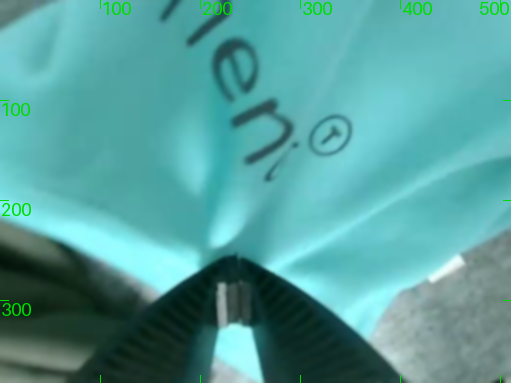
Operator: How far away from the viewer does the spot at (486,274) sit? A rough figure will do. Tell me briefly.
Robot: Somewhere near 17 cm.
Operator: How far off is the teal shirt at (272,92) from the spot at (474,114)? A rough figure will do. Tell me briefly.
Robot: About 6 cm apart.
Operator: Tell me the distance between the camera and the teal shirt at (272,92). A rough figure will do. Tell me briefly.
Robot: Somewhere near 11 cm.
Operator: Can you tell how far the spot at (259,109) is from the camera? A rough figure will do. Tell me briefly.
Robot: 11 cm.
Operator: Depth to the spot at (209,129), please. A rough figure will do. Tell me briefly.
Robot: That's 11 cm.
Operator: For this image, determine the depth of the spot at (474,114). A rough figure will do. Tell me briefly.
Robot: The depth is 12 cm.
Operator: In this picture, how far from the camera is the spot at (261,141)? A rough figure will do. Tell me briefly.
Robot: It's 11 cm away.
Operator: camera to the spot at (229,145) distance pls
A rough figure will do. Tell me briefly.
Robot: Its depth is about 11 cm.
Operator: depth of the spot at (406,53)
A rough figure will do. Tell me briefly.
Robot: Close to 11 cm.
